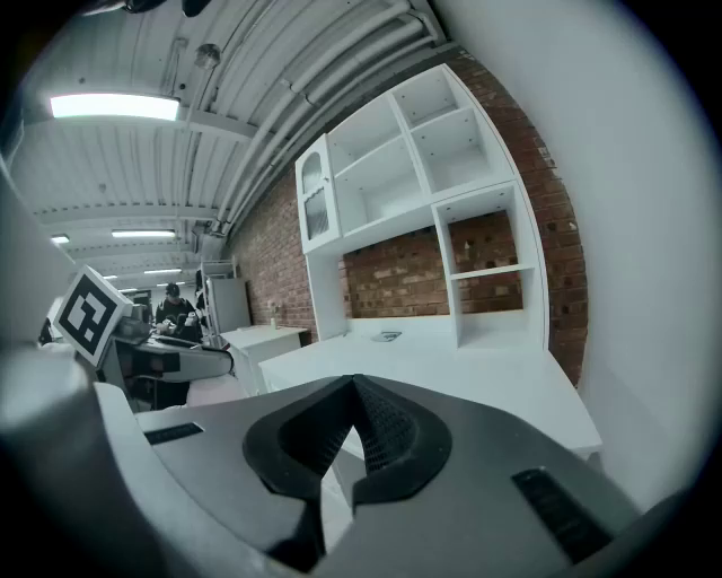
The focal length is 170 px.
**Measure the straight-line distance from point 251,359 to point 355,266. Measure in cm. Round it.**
roughly 104 centimetres

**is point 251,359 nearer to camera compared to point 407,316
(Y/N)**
N

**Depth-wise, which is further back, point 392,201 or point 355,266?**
point 355,266

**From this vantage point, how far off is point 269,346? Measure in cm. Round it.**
roughly 122 centimetres

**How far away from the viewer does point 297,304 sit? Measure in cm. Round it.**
roughly 157 centimetres

